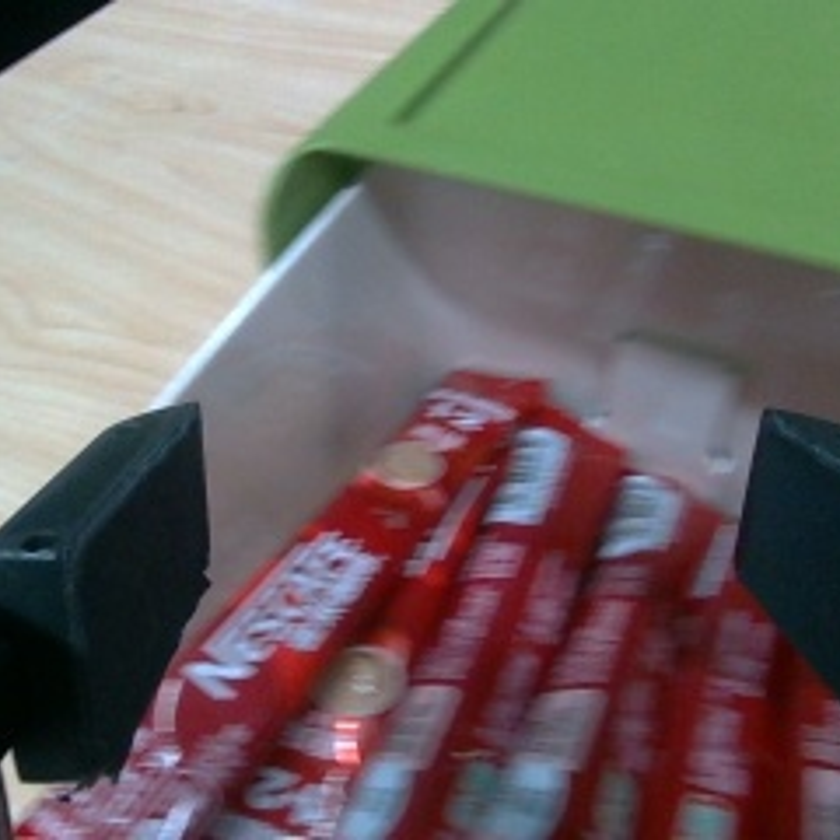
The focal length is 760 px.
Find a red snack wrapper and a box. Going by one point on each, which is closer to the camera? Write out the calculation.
Red snack wrapper: at (551, 505), depth ≈ 16.9 cm
Box: at (705, 292), depth ≈ 14.7 cm
Depths: 14.7 < 16.9
Closer: box
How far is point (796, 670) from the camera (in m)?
0.140
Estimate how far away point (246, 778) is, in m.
0.121
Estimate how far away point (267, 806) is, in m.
0.120
